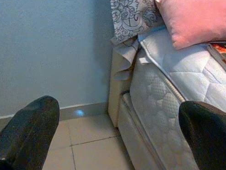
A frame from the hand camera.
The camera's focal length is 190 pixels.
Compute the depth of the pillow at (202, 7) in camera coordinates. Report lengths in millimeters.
497 mm

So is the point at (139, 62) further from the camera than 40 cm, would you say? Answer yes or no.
yes

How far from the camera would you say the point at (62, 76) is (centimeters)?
88.9 cm

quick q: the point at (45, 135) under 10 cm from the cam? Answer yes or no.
yes

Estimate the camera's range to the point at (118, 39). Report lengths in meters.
0.645 m

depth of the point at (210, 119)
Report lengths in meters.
0.078 m

